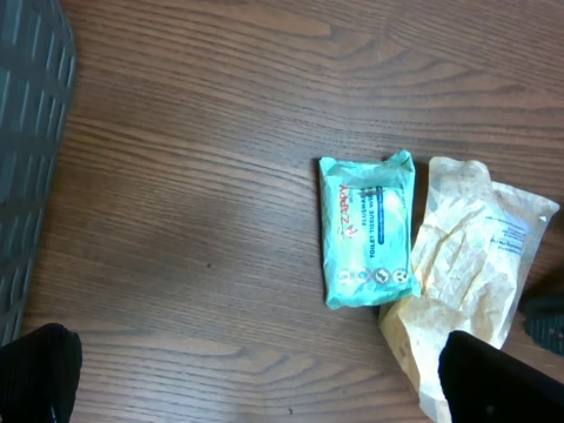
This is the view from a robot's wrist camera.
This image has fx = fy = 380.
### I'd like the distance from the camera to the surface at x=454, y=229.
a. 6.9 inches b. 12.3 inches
b

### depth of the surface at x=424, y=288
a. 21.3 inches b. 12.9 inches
b

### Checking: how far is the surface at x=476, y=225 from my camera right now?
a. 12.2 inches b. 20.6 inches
a

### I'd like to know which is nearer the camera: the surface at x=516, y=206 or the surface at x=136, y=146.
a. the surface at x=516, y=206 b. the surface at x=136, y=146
b

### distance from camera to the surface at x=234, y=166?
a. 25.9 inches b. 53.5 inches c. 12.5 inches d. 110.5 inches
c

